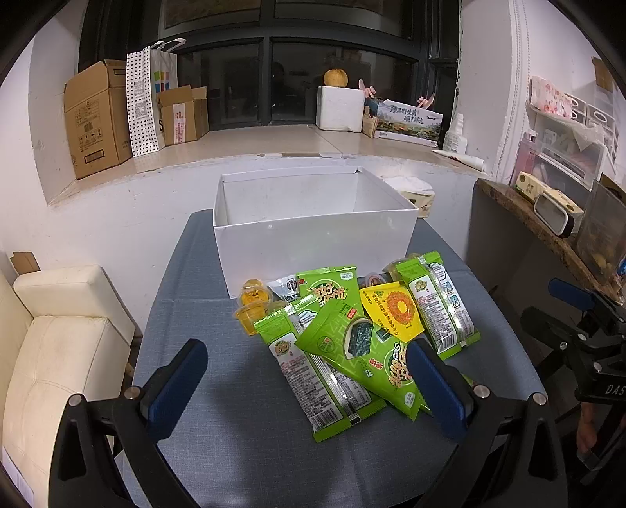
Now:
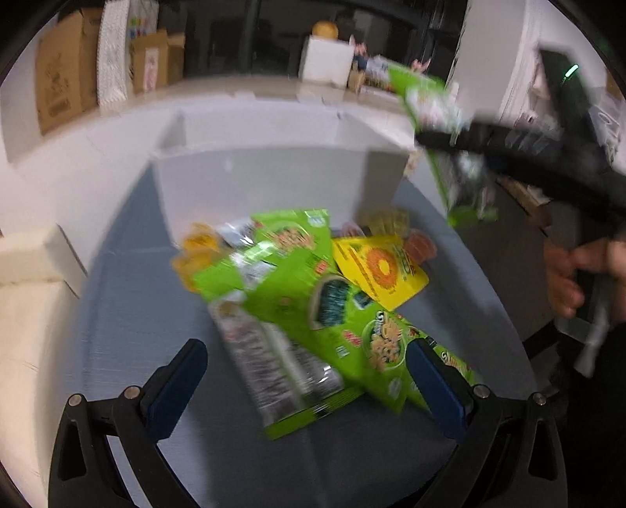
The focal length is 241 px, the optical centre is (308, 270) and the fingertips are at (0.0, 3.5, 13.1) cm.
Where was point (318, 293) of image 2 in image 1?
[349, 332]
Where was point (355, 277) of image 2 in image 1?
[378, 317]
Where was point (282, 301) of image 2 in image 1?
[322, 339]
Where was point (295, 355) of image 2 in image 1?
[334, 378]
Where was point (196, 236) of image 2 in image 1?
[251, 290]
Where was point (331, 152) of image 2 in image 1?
[354, 216]
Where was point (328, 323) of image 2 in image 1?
[358, 353]
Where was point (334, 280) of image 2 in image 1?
[361, 322]
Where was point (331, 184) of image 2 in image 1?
[356, 242]
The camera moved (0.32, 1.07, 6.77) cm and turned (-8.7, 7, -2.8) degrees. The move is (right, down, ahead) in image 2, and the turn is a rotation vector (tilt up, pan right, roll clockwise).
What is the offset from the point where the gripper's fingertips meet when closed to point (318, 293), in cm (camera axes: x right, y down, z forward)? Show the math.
Same point in image 1: (349, 332)
Lens distortion: small
With the camera's turn undone = (349, 332) rotated by (8.7, -7, 2.8) degrees = (316, 295)
Parallax in x = 316 - 318 = -2 px, too small to triangulate
Depth ≈ 17.9 cm
Right of the camera = (x - centre x) * depth / focal length = (318 - 308) * 17.9 / 241 = 0.7 cm
Down from the camera = (y - centre y) * depth / focal length = (293 - 270) * 17.9 / 241 = 1.7 cm
From the fingertips = (right, down, depth) - fingertips = (0.7, 1.7, 17.9) - (0.0, 3.5, 13.1) = (0.7, -1.8, 4.8) cm
Would closing now pinch that exact spot? no
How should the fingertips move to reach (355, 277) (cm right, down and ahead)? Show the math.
Same point in image 1: (378, 317)
Lens distortion: too large to triangulate
Depth ≈ 22.7 cm
Right of the camera = (x - centre x) * depth / focal length = (355 - 308) * 22.7 / 241 = 4.4 cm
Down from the camera = (y - centre y) * depth / focal length = (277 - 270) * 22.7 / 241 = 0.7 cm
From the fingertips = (right, down, depth) - fingertips = (4.4, 0.7, 22.7) - (0.0, 3.5, 13.1) = (4.4, -2.8, 9.6) cm
Would closing now pinch that exact spot? no
